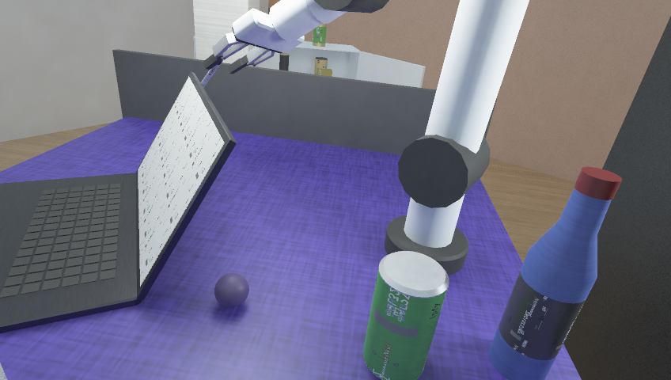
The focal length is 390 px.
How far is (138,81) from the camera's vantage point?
98.2 cm

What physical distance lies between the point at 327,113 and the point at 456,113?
1.719ft

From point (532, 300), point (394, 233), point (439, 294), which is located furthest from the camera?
point (394, 233)

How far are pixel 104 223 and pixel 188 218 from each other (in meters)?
0.227

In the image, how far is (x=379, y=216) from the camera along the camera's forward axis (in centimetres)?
68.8

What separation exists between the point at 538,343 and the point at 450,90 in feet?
0.950

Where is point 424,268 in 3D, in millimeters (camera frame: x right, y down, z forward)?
(84, 74, 364)

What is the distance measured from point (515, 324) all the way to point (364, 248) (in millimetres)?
252

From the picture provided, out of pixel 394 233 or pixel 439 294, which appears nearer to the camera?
pixel 439 294

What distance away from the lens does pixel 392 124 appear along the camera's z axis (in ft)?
3.106

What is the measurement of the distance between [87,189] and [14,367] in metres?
0.346

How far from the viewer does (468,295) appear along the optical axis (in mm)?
521

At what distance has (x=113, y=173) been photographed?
73.2 centimetres

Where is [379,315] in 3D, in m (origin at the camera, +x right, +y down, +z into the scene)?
(0.042, 0.119, 0.364)

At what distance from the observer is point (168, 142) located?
611 millimetres

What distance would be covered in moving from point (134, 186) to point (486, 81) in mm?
584

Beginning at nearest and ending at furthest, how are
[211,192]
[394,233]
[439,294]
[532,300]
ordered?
[439,294], [532,300], [394,233], [211,192]

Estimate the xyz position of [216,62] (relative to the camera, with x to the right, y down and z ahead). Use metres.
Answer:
(-0.214, -0.228, 0.691)

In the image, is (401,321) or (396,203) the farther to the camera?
(396,203)

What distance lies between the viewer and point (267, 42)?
2.160ft

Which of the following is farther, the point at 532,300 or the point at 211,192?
the point at 211,192

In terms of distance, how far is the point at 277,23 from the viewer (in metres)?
0.617

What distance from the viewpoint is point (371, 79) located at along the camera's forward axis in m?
1.877
